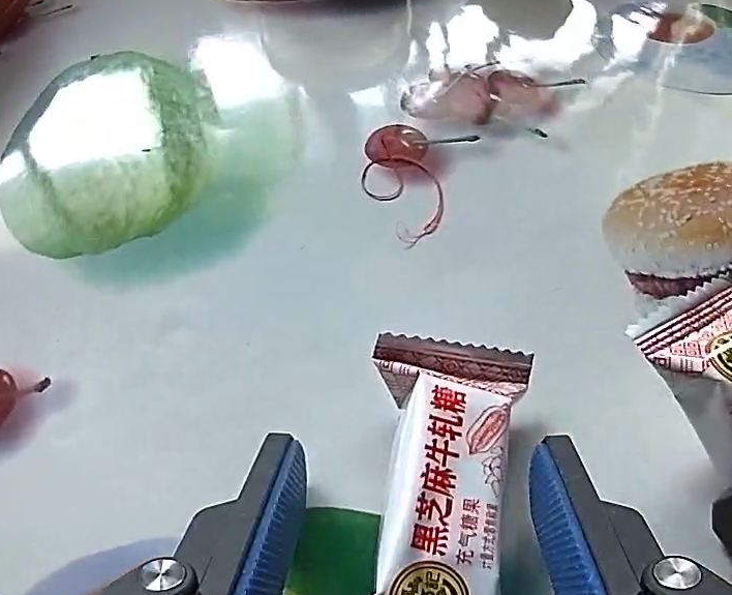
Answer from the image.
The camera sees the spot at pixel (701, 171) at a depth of 18.7 centimeters.
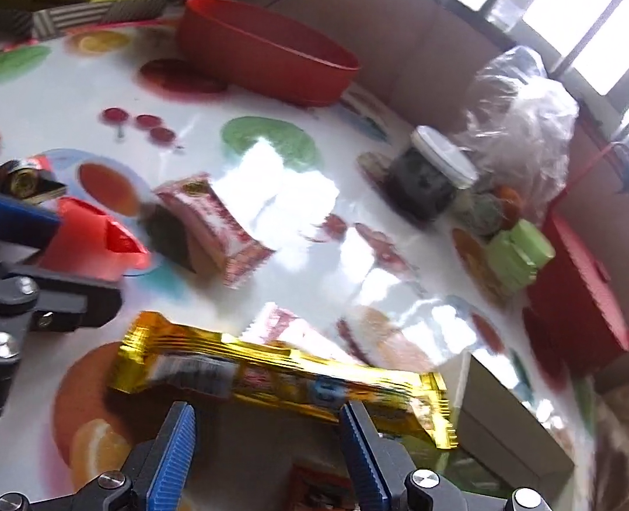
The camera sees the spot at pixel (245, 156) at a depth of 24.7 centimeters.
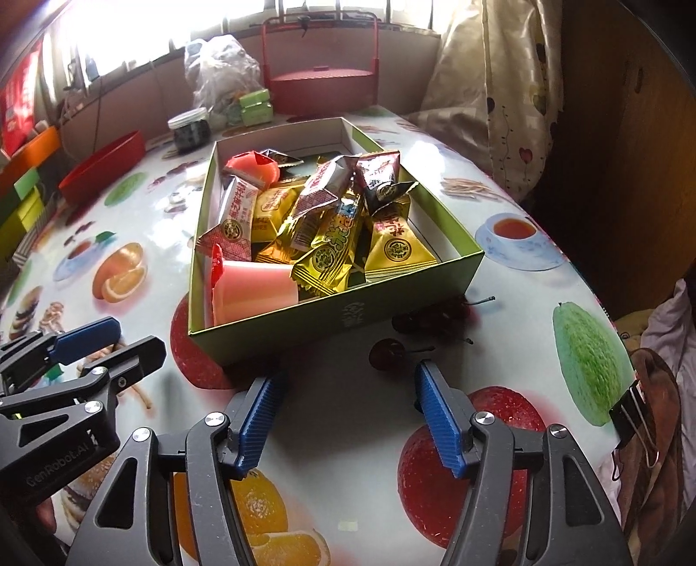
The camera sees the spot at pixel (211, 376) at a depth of 12.4 centimeters.
